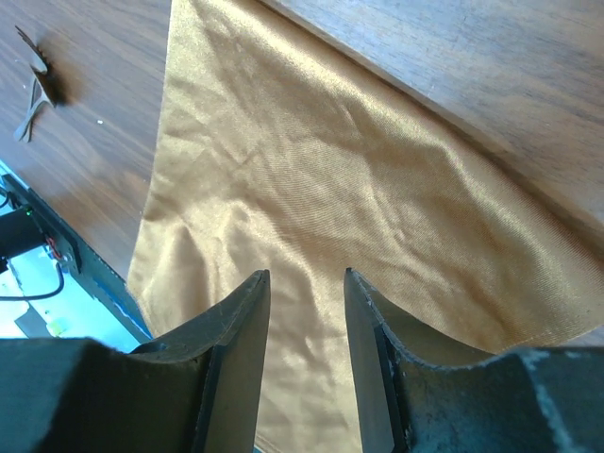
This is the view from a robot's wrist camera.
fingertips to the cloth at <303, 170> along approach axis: 78 mm
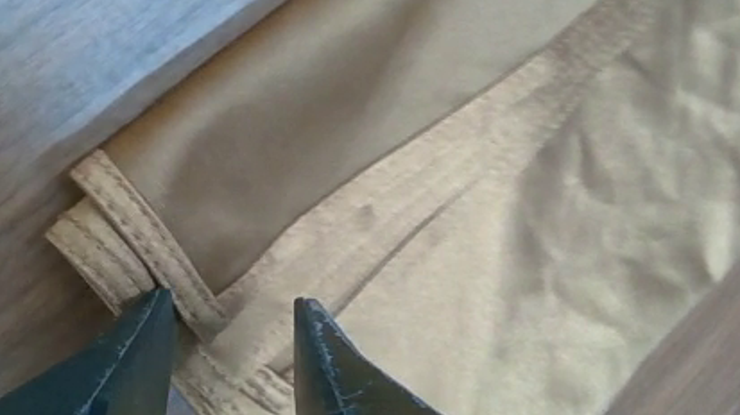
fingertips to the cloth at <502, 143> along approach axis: 62 mm
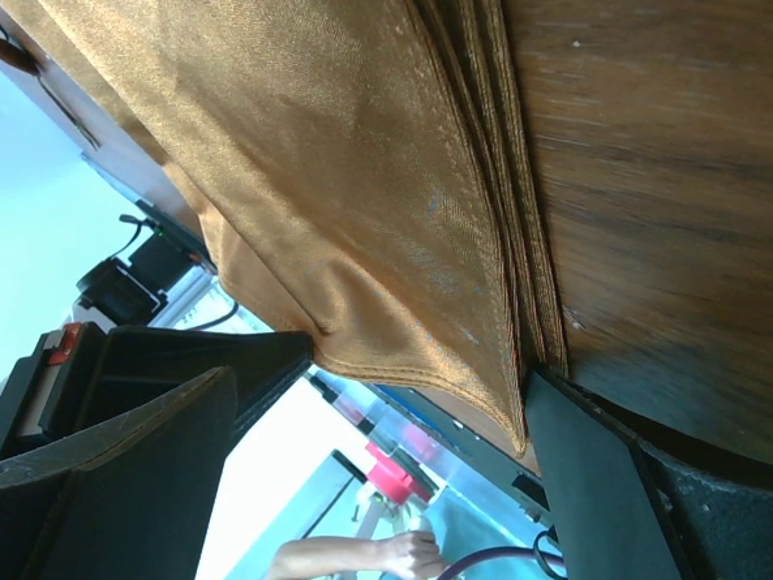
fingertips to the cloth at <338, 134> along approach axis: 16 mm
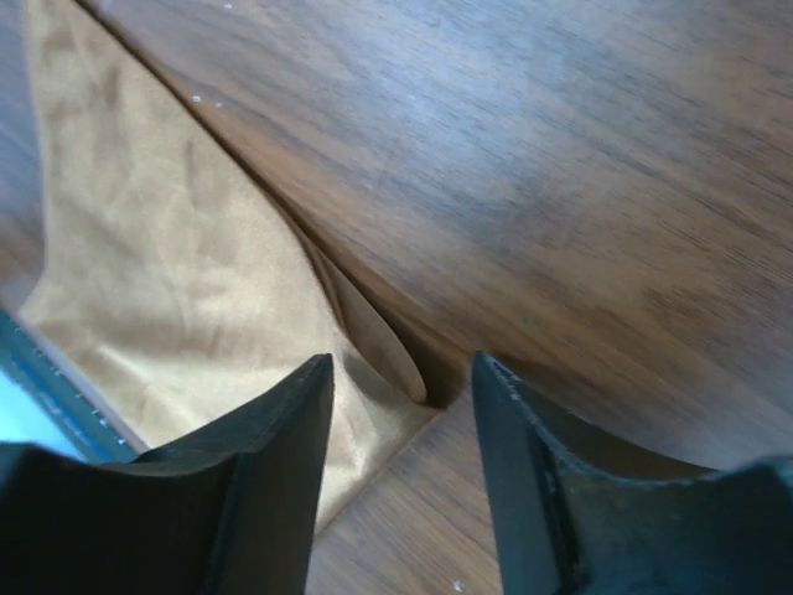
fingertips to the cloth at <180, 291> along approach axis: 77 mm
